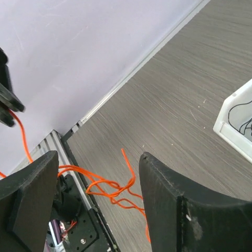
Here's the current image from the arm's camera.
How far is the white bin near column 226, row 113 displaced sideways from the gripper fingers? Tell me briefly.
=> 216 millimetres to the right, approximately.
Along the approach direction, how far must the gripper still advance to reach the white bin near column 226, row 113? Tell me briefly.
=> 184 millimetres or so.
